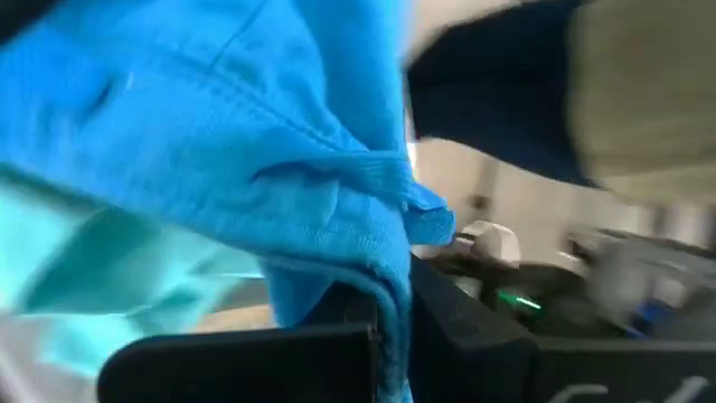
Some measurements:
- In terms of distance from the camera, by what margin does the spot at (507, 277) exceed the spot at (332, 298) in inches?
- around 13.8 inches
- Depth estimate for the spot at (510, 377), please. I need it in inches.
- around 1.6 inches
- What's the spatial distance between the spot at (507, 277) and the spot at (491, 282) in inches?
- around 0.8 inches
